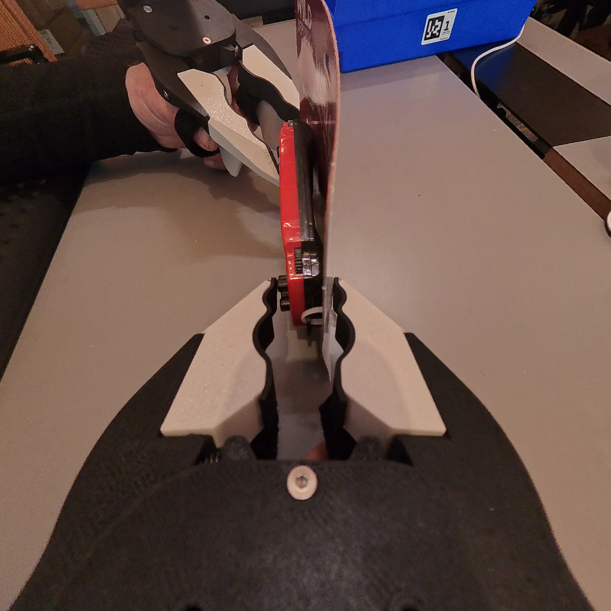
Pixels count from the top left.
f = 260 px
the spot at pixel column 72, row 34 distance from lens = 266.6 centimetres
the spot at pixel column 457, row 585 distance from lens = 3.8 centimetres
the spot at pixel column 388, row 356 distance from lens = 8.4 centimetres
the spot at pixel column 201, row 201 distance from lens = 27.9 centimetres
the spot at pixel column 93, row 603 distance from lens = 3.6 centimetres
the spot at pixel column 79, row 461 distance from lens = 16.6 centimetres
